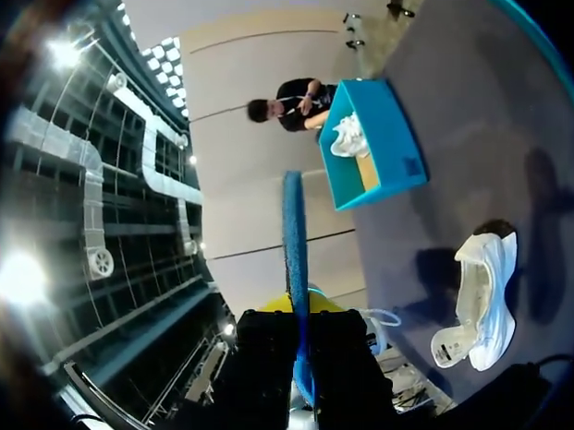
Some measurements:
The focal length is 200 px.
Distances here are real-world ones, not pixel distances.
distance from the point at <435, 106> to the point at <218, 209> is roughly 1.821 m
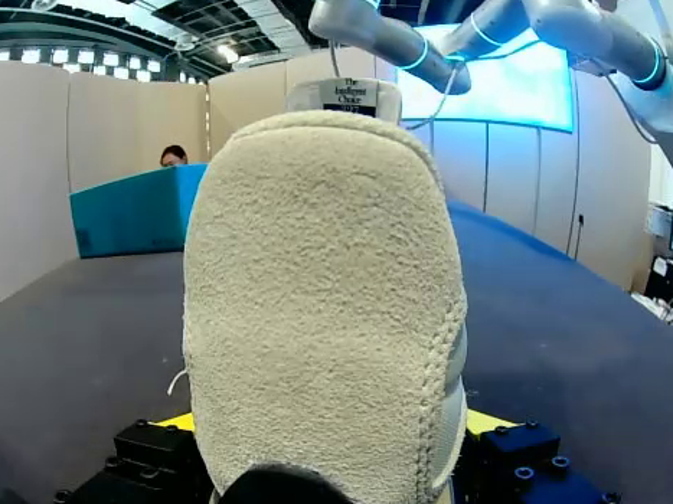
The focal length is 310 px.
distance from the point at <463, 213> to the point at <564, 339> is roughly 0.616 m
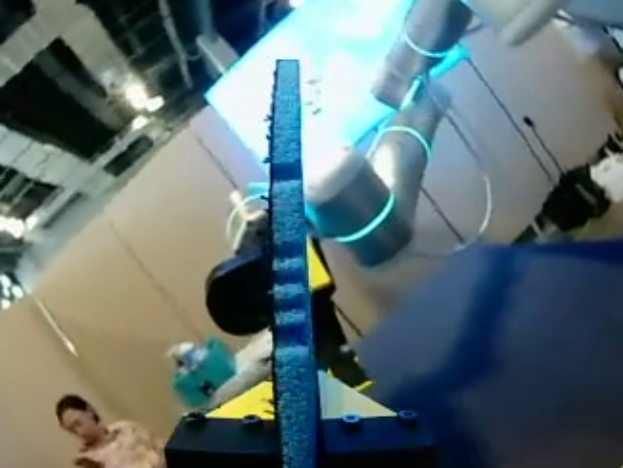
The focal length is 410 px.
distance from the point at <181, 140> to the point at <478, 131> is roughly 1.791 m
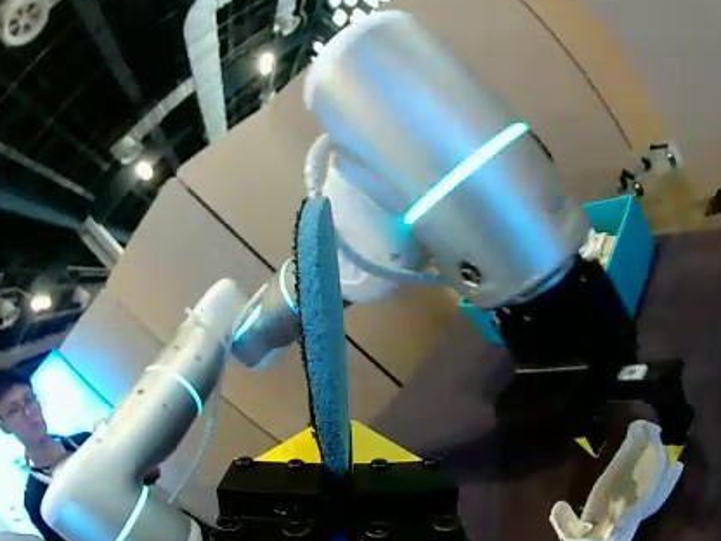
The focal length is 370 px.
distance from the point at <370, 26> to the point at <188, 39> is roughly 5.534 m
